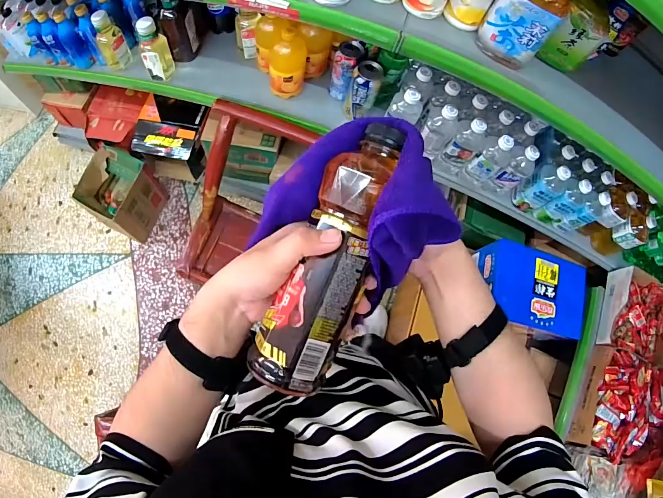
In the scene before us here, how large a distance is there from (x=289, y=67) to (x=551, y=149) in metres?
0.617

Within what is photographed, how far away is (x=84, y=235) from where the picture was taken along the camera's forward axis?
1.249 m

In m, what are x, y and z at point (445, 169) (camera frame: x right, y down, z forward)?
(0.272, -0.192, 0.896)

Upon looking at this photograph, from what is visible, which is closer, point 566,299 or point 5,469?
point 566,299

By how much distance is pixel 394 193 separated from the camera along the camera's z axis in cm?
26.2

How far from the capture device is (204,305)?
31.3cm

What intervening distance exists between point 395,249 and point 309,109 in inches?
28.03

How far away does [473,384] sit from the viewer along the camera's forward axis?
34.6 cm

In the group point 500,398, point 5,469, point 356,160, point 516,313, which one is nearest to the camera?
point 356,160

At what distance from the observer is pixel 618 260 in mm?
903

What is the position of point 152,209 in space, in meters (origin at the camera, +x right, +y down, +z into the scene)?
(-0.605, -0.146, 1.231)

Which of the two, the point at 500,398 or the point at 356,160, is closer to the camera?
the point at 356,160

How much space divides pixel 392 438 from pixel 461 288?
14.7 cm

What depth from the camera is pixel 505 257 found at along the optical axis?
0.822m

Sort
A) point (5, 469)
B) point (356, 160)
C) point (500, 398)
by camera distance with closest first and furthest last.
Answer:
point (356, 160) → point (500, 398) → point (5, 469)

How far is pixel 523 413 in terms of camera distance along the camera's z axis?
0.316 m

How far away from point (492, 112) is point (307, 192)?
26.10 inches

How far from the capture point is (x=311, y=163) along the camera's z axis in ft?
1.014

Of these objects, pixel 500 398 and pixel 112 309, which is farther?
pixel 112 309

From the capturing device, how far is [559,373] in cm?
109.0

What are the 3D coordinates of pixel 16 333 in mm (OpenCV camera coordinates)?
(-1200, 290, 1104)

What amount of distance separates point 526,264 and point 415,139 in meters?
0.668

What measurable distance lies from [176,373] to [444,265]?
25.8 centimetres
